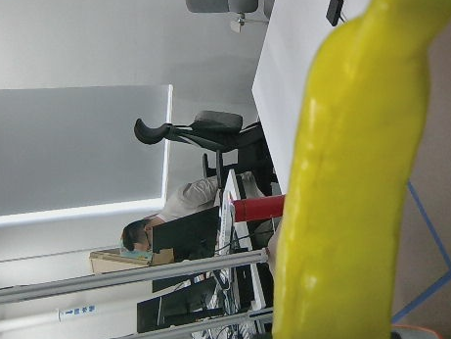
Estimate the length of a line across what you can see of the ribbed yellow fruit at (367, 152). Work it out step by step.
True span ≈ 3.5 cm
Opposite edges: (296, 138), (412, 162)
Span in the image = √((412 - 296)² + (162 - 138)²) = 118 px
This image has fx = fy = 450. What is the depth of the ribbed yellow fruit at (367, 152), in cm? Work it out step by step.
Depth = focal length · true span / span in the image = 450 · 3.5 / 118 = 13.3 cm
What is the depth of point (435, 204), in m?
0.657
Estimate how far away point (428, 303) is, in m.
0.687
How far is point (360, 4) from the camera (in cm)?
103.1
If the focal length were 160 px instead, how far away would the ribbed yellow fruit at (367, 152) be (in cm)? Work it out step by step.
Depth = focal length · true span / span in the image = 160 · 3.5 / 118 = 4.7 cm
